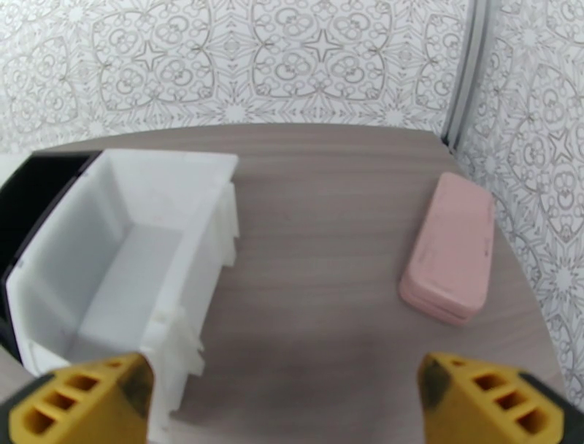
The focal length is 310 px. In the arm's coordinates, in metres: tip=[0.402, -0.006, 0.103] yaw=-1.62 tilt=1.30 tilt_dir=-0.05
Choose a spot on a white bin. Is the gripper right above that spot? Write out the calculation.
White bin: pixel (189, 278)
Spot straight below the gripper: (292, 421)
Error right in the image ≈ -0.050 m
Error up in the image ≈ 0.055 m
Image right, in the arm's axes = (cos(yaw), sin(yaw)) = (cos(-1.62), sin(-1.62)) = (-0.049, -0.999)
Image up, in the arm's axes = (-sin(yaw), cos(yaw)) = (0.999, -0.049)
Move = error right · image right + error up · image up = -0.050 · (-0.049, -0.999) + 0.055 · (0.999, -0.049) = (0.057, 0.047) m
New position = tip + move = (0.402, -0.006) + (0.057, 0.047) = (0.459, 0.041) m
Distance to move = √(0.057² + 0.047²) = 0.074 m
Lined up (within 0.02 m)? 0.074 ≥ 0.02, so no
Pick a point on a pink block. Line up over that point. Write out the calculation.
Pink block: pixel (450, 248)
Spot straight below the gripper: (292, 421)
Error right in the image ≈ 0.127 m
Error up in the image ≈ 0.112 m
Image right, in the arm's axes = (cos(yaw), sin(yaw)) = (cos(-1.62), sin(-1.62)) = (-0.049, -0.999)
Image up, in the arm's axes = (-sin(yaw), cos(yaw)) = (0.999, -0.049)
Move = error right · image right + error up · image up = 0.127 · (-0.049, -0.999) + 0.112 · (0.999, -0.049) = (0.106, -0.132) m
New position = tip + move = (0.402, -0.006) + (0.106, -0.132) = (0.508, -0.138) m
Distance to move = √(0.106² + (-0.132)²) = 0.169 m
Lined up already (within 0.02 m)? 0.169 ≥ 0.02, so no
